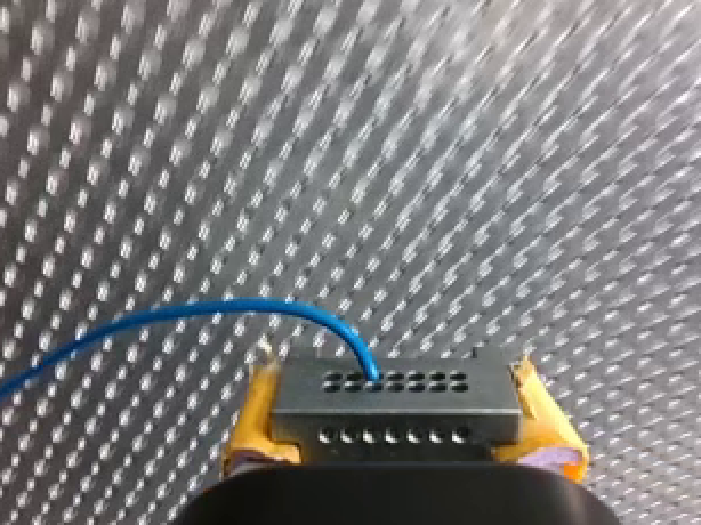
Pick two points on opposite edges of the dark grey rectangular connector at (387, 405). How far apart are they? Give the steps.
Physical span ≈ 4.1 cm
Edges: (275, 405), (519, 405)
Span in pixels = 519 − 275 = 244 px
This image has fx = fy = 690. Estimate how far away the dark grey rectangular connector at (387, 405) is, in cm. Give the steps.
Depth = focal length × physical span / span in pixels = 690 × 4.1 / 244 = 11.6 cm
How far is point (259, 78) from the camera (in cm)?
31.6
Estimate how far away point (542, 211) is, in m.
0.368
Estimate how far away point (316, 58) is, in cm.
31.4
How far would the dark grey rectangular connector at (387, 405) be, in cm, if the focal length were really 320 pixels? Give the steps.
Depth = focal length × physical span / span in pixels = 320 × 4.1 / 244 = 5.4 cm
